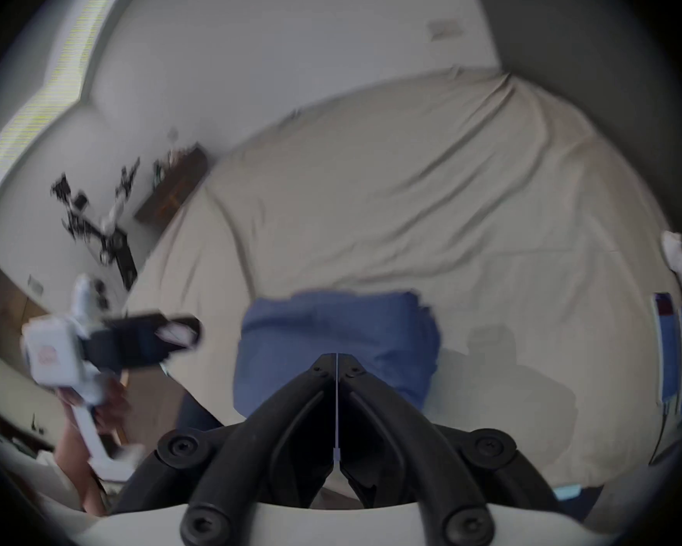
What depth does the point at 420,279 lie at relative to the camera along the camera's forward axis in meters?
0.265

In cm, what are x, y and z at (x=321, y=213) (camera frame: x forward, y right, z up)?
(42.5, -3.9, 11.7)

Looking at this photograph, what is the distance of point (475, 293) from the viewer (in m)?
0.223

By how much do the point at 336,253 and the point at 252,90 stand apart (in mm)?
1467

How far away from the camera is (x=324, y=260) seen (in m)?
0.353

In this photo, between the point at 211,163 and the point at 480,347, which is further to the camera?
the point at 211,163

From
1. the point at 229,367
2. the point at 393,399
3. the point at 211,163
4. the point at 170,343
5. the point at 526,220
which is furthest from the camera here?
the point at 211,163

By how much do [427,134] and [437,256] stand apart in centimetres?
36.9

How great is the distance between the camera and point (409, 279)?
0.887 ft

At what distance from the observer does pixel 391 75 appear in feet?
2.864

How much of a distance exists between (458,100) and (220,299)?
872mm

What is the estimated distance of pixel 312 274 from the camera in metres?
0.345

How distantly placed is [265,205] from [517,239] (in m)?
0.564

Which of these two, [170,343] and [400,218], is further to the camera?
[400,218]

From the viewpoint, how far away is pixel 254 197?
0.622 meters

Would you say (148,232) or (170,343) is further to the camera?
(148,232)

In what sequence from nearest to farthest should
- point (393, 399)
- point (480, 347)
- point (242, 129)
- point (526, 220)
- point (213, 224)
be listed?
1. point (393, 399)
2. point (480, 347)
3. point (526, 220)
4. point (213, 224)
5. point (242, 129)

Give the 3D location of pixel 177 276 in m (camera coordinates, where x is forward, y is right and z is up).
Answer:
(0.589, -0.530, -0.014)

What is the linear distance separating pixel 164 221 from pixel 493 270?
224.7 centimetres

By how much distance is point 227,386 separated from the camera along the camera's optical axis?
0.974 ft

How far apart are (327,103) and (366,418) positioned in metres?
1.393

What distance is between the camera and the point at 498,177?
28.8cm

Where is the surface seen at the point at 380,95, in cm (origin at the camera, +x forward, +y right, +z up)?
(77.0, 18.4, 79.7)
